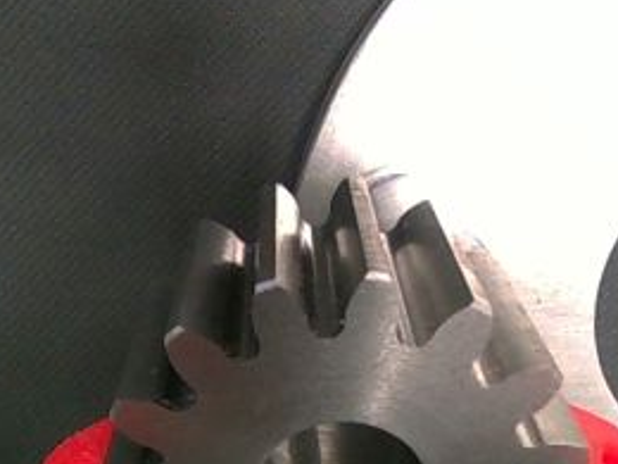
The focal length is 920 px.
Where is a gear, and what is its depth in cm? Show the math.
Location: (421, 419)
Endpoints: (129, 452), (555, 392)
Span in pixels = √((555 - 129)² + (452 - 392)²) = 430 px
True span ≈ 3.6 cm
Depth = focal length × true span / span in pixels = 920 × 3.6 / 430 = 7.7 cm
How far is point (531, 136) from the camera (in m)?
0.121
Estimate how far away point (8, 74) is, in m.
0.128
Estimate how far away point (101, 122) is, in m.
0.129
